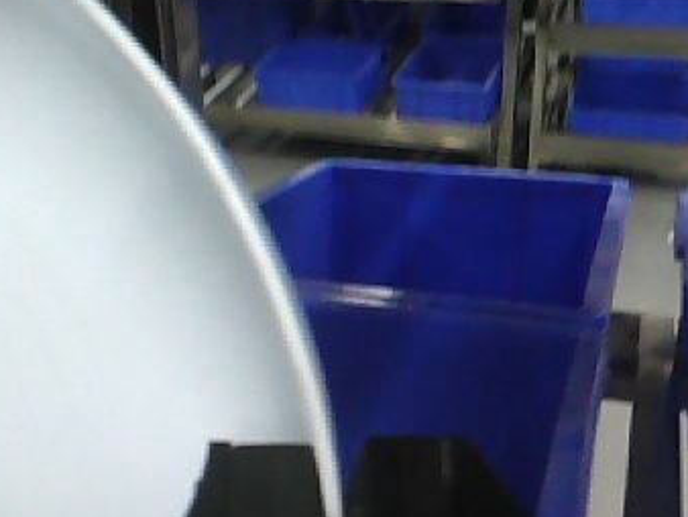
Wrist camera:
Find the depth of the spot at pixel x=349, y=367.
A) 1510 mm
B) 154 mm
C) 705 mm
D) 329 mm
C)

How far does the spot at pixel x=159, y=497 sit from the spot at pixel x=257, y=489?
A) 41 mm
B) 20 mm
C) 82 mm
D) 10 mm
A)

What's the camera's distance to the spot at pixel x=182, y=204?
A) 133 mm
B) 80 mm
A)

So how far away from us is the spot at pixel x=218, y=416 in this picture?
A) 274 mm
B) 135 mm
B)

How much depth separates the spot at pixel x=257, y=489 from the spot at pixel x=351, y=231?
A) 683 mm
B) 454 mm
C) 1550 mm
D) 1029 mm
D)

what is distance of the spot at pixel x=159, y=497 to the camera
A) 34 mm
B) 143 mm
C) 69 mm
B)

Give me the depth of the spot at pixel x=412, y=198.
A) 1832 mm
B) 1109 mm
B)

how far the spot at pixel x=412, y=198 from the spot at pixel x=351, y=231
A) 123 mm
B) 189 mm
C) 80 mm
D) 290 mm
C)

